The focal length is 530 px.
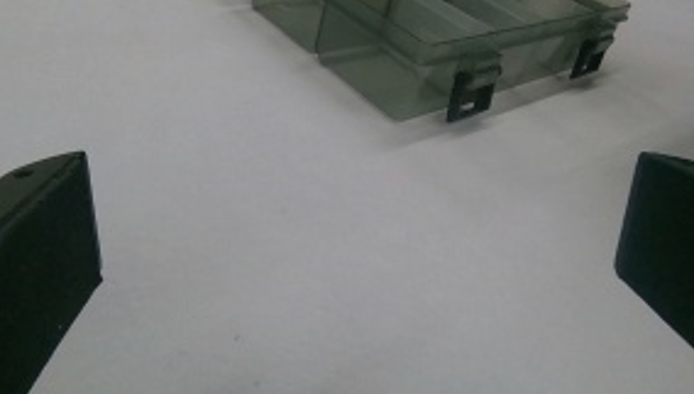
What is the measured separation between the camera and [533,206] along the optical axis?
22.6cm

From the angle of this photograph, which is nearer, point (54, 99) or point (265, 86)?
point (54, 99)

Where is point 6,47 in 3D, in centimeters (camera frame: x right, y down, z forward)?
(-14.8, -6.5, 21.4)

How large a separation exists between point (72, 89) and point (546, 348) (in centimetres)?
19.8

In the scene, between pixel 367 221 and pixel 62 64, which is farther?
pixel 62 64

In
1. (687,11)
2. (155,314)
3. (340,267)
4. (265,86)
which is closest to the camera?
(155,314)

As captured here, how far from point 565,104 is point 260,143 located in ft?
0.611

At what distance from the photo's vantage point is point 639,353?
18.2 cm

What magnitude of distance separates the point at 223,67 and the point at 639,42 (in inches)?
13.12

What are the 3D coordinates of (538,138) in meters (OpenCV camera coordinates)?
(0.094, -0.029, 0.269)

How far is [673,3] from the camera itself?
52.0 centimetres

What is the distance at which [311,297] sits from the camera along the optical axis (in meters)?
0.162

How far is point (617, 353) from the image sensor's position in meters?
0.179

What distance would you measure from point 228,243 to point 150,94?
0.288ft

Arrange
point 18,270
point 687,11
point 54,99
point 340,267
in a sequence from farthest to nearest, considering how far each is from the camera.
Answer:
1. point 687,11
2. point 54,99
3. point 340,267
4. point 18,270

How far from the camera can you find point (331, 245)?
0.180 m

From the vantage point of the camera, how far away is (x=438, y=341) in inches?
6.43

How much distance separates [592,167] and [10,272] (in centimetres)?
25.2

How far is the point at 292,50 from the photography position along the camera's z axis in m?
0.273

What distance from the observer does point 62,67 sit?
214mm

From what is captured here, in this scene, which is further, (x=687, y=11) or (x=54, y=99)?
(x=687, y=11)

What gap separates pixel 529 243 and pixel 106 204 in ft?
0.500

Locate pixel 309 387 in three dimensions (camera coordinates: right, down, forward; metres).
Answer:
(-0.010, 0.049, 0.141)
